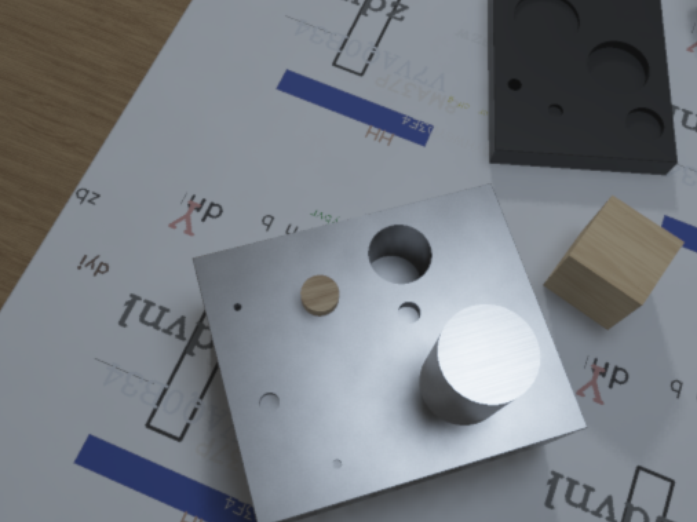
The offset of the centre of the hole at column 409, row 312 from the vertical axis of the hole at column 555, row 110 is 7.9 in.
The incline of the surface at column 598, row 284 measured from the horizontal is 89°.
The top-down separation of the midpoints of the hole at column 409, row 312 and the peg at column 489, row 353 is 1.8 in.
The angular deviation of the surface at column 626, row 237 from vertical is 90°.
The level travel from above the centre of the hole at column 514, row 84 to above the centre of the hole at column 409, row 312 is 8.1 in.
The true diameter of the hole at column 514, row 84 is 0.4 in.
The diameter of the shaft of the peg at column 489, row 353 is 1.8 in.
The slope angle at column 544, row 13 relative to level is 0°.
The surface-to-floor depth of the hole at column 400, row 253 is 1.8 in.
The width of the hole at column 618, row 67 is 1.8 in.
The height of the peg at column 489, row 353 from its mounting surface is 2.4 in.
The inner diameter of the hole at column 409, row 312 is 0.5 in.
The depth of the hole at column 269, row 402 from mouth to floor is 0.2 in.
